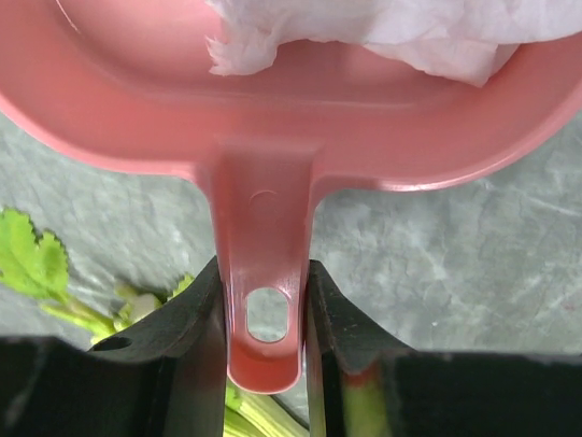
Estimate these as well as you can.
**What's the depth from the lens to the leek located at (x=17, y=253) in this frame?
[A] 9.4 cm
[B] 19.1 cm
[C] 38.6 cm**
[B]

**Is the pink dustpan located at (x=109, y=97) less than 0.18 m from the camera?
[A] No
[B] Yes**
[B]

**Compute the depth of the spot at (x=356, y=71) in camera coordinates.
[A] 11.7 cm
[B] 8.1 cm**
[A]

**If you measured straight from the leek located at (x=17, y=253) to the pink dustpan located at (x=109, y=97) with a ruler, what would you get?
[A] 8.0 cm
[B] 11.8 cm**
[B]

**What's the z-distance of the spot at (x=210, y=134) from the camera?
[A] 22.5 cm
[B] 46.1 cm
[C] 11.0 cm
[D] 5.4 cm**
[C]

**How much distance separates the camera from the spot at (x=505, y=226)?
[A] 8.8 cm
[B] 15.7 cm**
[B]

